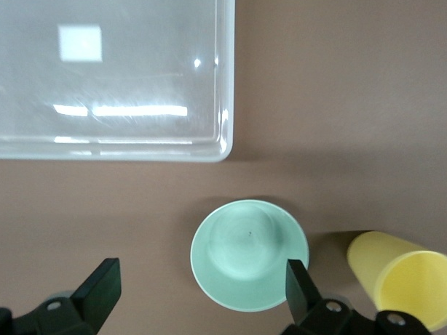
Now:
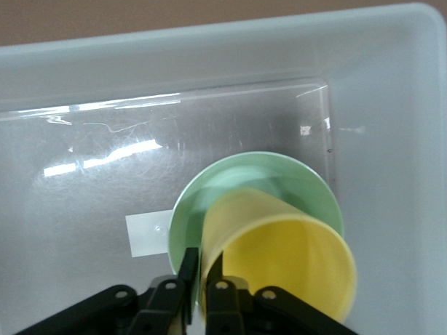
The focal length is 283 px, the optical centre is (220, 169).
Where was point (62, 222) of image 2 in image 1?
[10, 24]
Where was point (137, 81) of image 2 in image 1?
out of view
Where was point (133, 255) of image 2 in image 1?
[63, 58]
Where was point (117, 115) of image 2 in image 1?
out of view
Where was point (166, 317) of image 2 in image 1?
on the gripper
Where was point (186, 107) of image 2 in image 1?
out of view
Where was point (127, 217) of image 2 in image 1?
[59, 27]
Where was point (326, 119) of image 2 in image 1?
out of view
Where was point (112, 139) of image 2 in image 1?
out of view
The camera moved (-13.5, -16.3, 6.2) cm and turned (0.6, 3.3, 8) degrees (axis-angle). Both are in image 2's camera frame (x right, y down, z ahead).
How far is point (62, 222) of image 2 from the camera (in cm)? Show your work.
In image 1: (10, 24)
Lens distortion: small
Without the rotation = (10, 24) rotated by (-0.6, -3.3, -8) degrees = (-34, 54)
Shift in y = 54 − 222 = -168 px
Pixels from centre = 54 − 169 = -115 px
Depth = (focal length × move down − pixels from centre × move ahead) ÷ shift = (283 × (-16.3) − (-115) × 6.2) ÷ (-168) = (-4612.9 − (-713)) ÷ (-168) = -3899.9 ÷ (-168) = 23.2 cm
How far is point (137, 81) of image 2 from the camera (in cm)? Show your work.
In image 1: out of view, so can't triangulate
Depth ≈ 18.9 cm
